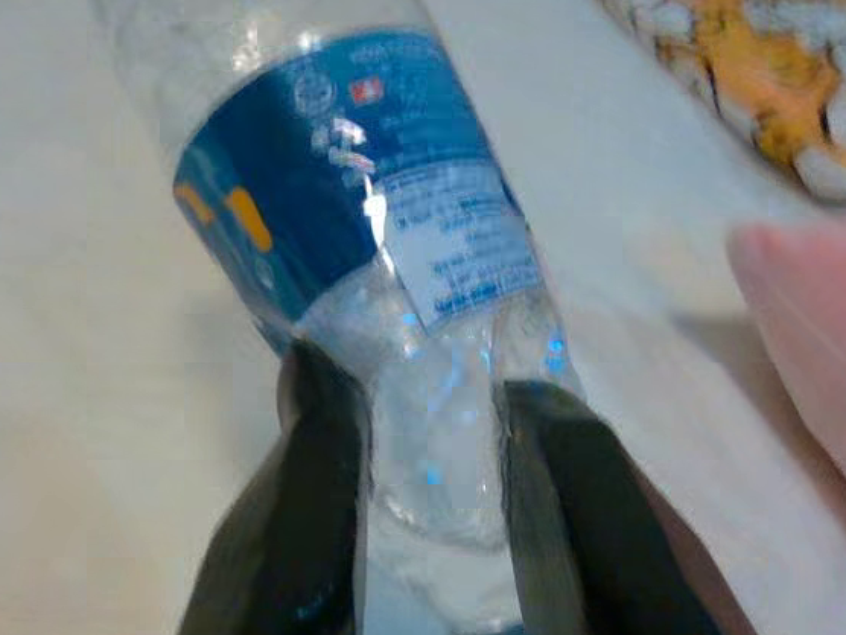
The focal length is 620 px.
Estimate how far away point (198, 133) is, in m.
0.107
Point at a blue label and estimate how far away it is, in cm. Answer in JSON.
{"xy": [350, 154], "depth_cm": 10.2}
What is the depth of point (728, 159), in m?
0.453
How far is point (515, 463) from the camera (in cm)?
8.9
